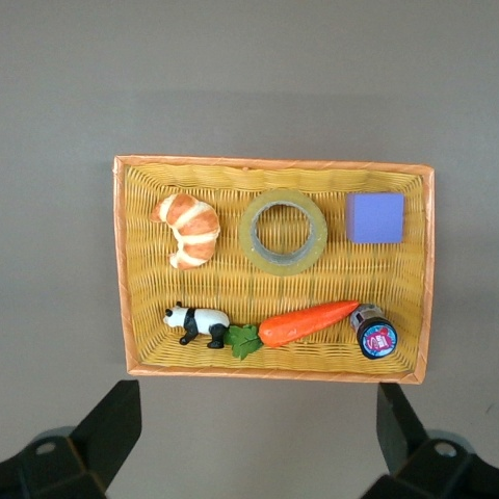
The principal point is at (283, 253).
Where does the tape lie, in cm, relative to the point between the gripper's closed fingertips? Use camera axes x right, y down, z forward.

(0.1, -4.9, 35.8)

